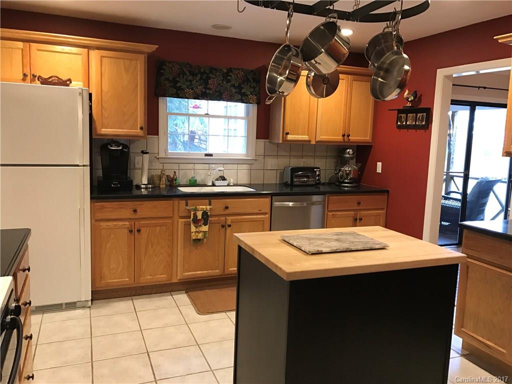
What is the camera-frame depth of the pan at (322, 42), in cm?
209.8
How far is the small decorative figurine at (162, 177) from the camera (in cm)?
402.8
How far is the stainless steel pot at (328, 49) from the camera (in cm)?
209.8
